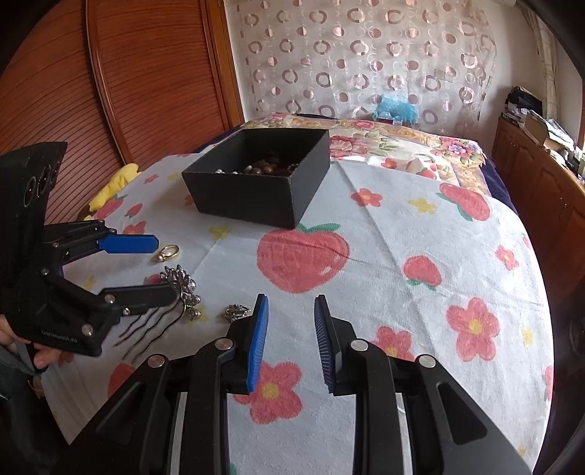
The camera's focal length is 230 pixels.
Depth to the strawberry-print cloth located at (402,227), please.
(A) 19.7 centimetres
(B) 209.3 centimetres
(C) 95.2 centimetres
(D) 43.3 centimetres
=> A
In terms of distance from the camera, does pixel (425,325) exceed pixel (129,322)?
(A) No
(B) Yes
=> A
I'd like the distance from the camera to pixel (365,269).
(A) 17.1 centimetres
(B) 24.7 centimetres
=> A
